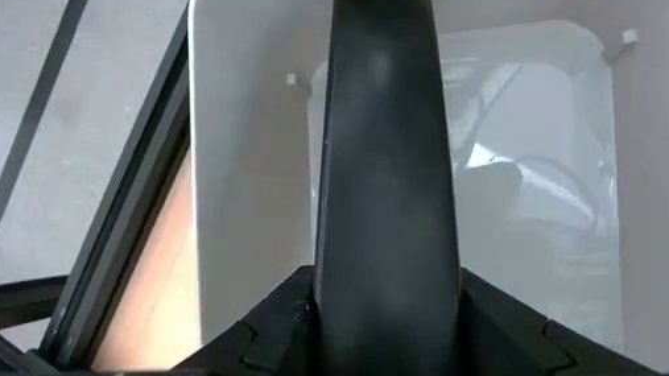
> Find the distance between the point at (645, 215) and the camera.
around 139 millimeters
> quick q: the point at (251, 246) farther from cam than the point at (403, 166)?
yep
> How far away does the point at (433, 110) sit from the point where this was shot?
around 96 millimeters
> Distance of the point at (403, 166) relative to the point at (251, 246)?
around 64 millimeters
